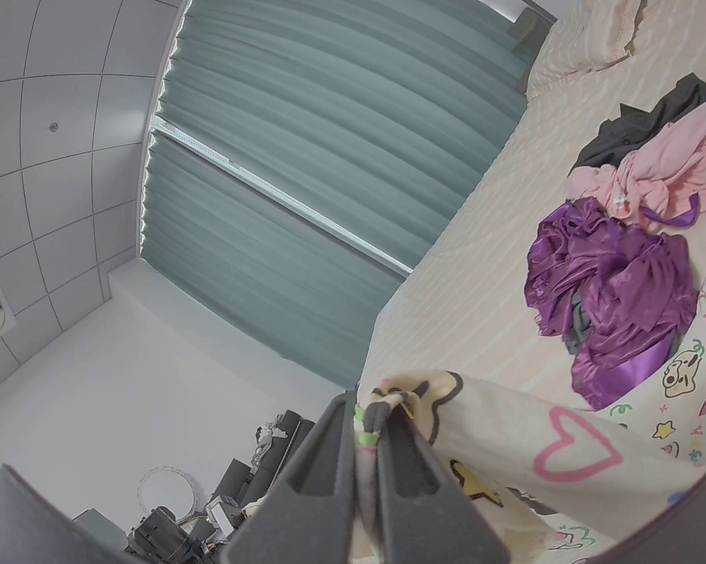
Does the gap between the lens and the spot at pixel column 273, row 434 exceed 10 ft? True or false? false
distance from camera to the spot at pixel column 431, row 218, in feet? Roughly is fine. The depth of the spot at pixel column 431, row 218 is 5 ft.
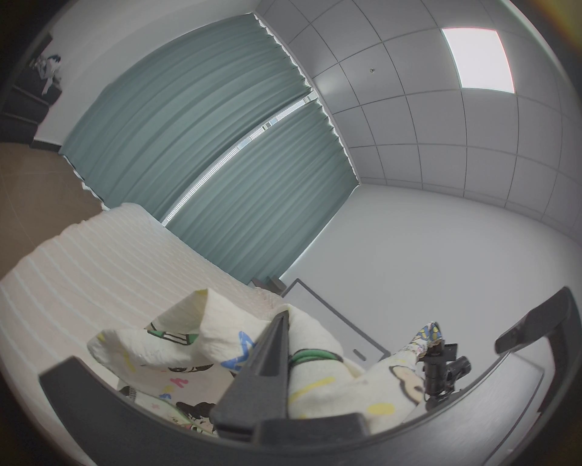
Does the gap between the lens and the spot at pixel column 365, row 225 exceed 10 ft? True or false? false
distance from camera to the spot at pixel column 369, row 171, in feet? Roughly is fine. The depth of the spot at pixel column 369, row 171 is 8 ft.
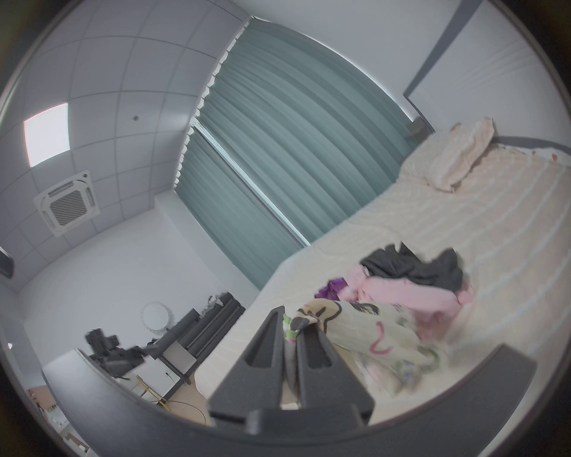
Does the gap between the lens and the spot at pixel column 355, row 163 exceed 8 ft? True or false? false
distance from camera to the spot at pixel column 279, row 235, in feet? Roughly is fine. The depth of the spot at pixel column 279, row 235 is 7 ft.
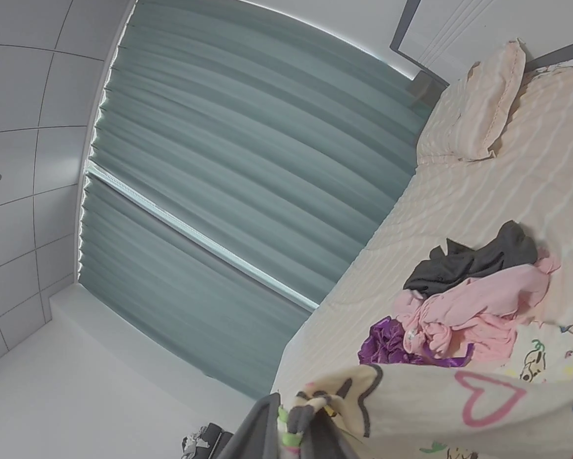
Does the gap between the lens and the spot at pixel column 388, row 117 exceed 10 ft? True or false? false
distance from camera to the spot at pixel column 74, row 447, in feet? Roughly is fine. The depth of the spot at pixel column 74, row 447 is 5 ft.
